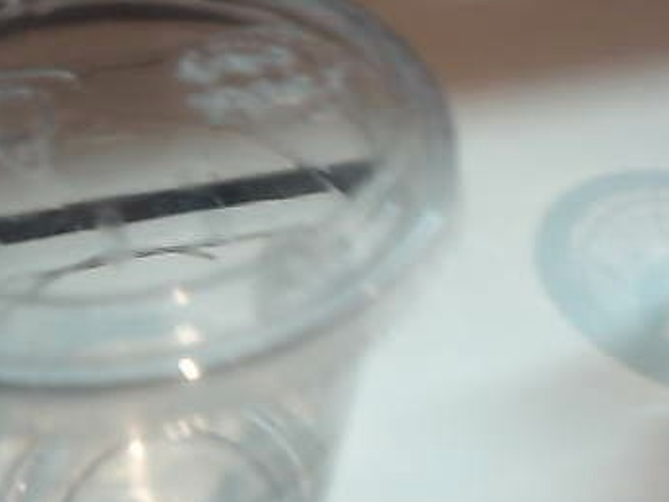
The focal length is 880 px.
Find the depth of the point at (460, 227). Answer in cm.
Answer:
About 30.1 cm from the camera.
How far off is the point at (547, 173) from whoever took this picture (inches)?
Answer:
Roughly 12.8 in from the viewpoint.
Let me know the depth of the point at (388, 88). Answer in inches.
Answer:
It's roughly 14.3 in from the lens.
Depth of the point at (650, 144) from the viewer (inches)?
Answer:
Maybe 13.5 in.
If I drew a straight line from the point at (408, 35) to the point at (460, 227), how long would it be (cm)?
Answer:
Around 12.7 cm, point to point.
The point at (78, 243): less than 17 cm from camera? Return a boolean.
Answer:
False
